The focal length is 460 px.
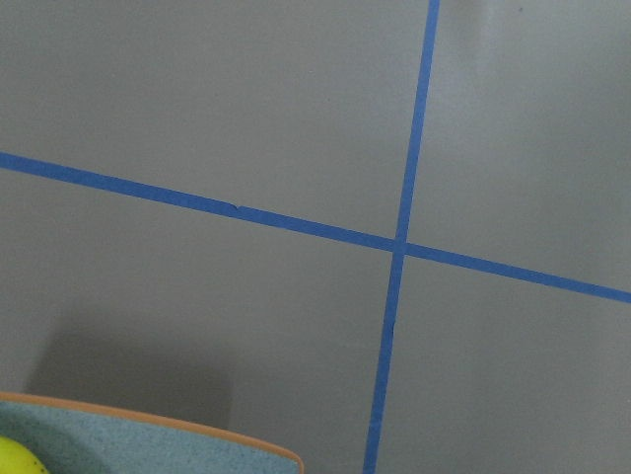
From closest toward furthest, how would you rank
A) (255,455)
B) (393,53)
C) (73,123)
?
(255,455), (73,123), (393,53)

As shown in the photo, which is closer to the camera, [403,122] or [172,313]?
[172,313]

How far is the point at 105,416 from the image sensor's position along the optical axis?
246mm

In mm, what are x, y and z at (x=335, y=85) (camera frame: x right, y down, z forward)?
(16, -124, 371)

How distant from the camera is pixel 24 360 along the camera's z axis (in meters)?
0.290

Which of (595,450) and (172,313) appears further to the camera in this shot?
(595,450)

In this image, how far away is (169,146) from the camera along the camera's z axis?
32.9cm

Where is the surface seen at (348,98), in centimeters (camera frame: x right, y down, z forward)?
(2.7, -11.5, 37.3)

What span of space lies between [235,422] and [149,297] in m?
0.106

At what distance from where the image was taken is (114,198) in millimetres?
315

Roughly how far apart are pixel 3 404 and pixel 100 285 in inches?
3.66

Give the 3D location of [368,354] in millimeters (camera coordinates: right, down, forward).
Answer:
(41, 89, 355)

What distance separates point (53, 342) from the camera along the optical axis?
0.296m

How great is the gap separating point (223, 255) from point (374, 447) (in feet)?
0.609

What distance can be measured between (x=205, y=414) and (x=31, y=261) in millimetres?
154

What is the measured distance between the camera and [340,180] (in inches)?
14.32

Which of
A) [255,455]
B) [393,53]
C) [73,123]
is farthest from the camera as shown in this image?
[393,53]

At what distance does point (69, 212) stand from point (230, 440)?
0.182 metres

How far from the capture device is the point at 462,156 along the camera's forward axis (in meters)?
0.398

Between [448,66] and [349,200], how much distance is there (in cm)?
15.6

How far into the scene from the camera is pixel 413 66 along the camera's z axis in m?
0.393

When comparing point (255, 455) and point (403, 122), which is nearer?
point (255, 455)

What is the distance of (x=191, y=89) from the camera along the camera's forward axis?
0.338 meters
